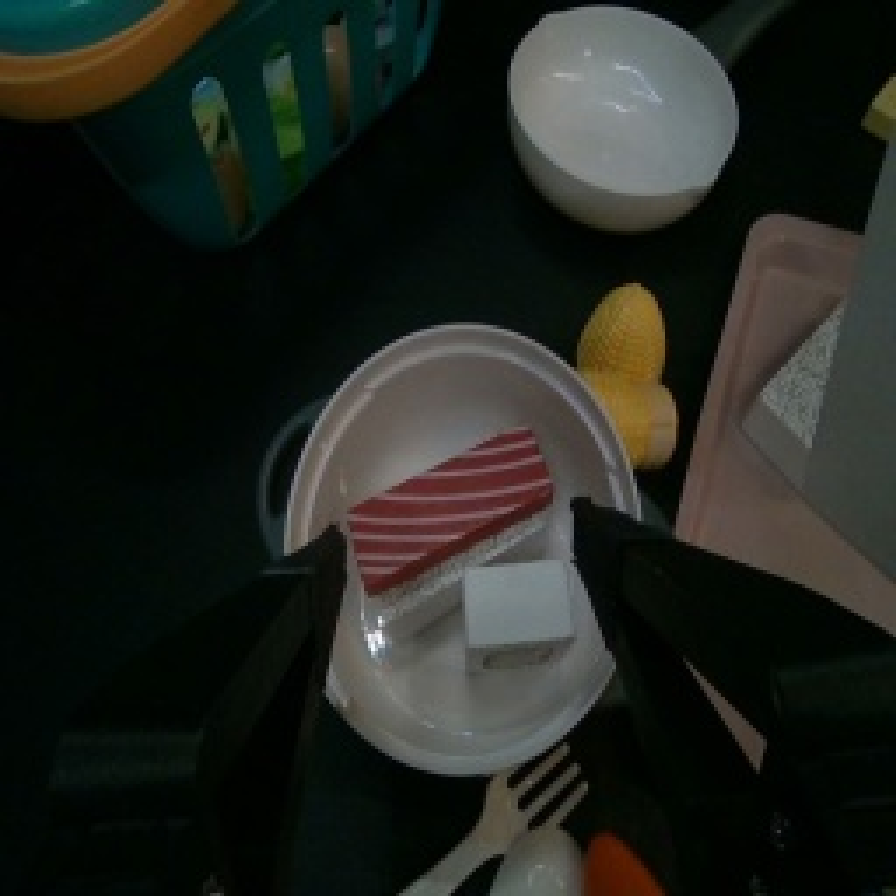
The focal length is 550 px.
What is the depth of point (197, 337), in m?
0.262
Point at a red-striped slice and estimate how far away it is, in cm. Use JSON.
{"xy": [449, 502], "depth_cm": 19.7}
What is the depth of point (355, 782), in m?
0.191
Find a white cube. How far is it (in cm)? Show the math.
Location: (519, 614)
Edges: (468, 618), (572, 612)
Size in pixels = sqrt((572 - 468)^2 + (618 - 612)^2) = 104 px
True size ≈ 3.4 cm
Depth = focal length * true size / size in pixels = 550 * 3.4 / 104 = 18.0 cm
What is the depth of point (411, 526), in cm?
19.4
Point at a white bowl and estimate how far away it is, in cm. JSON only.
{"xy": [631, 110], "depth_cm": 29.7}
